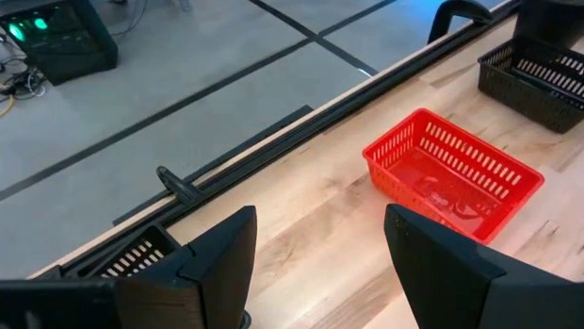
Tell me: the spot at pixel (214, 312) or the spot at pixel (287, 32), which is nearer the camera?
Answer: The spot at pixel (214, 312)
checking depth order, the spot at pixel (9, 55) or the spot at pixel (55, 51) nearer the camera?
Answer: The spot at pixel (55, 51)
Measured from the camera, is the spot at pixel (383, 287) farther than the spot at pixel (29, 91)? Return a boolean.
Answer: False
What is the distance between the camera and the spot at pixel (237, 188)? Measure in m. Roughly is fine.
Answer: ~0.4 metres
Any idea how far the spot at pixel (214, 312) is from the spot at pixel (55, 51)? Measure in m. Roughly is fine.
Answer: ~2.8 metres
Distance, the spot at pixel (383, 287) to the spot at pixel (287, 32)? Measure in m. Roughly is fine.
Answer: ~2.3 metres
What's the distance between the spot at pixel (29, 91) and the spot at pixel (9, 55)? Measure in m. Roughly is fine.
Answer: ~0.7 metres
